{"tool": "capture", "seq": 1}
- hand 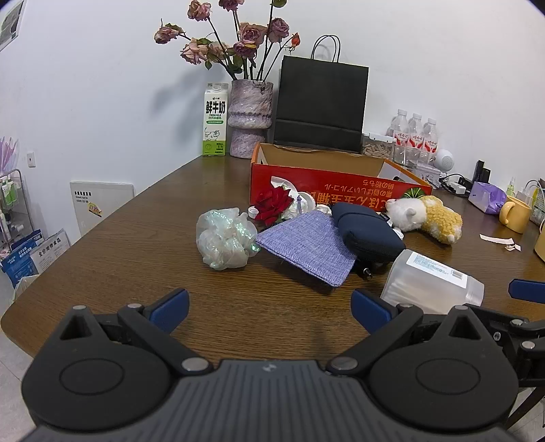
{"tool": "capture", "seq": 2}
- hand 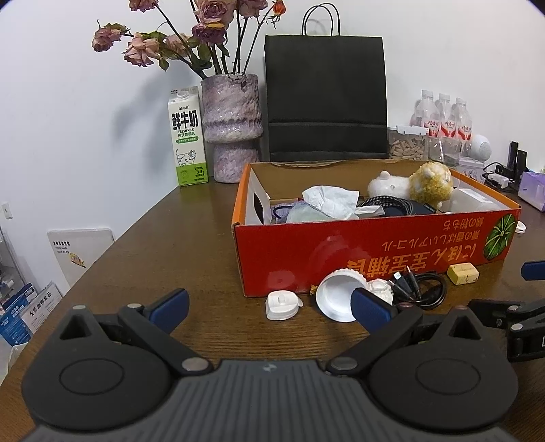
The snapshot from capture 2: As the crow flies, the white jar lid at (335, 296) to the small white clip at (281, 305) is 4.4 centimeters.
